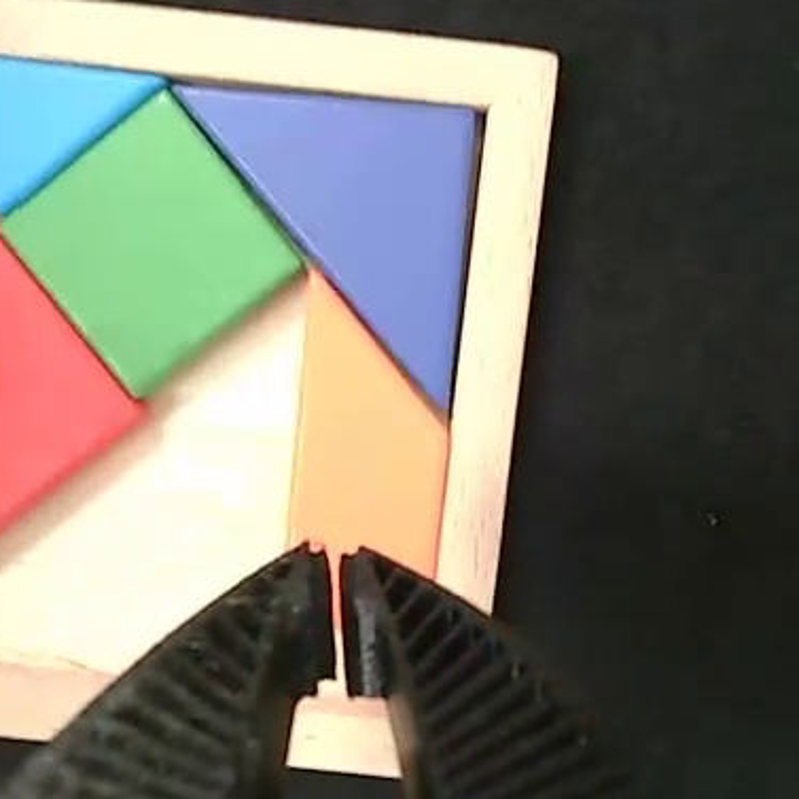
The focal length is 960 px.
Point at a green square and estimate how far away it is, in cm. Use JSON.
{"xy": [153, 238], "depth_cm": 15.8}
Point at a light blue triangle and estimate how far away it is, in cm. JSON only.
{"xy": [13, 111], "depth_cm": 15.8}
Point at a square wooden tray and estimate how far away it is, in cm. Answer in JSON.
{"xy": [516, 312], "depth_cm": 15.9}
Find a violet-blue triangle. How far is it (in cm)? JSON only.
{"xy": [365, 187], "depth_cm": 15.7}
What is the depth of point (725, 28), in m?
0.159
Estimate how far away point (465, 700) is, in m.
0.101
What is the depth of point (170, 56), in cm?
15.7
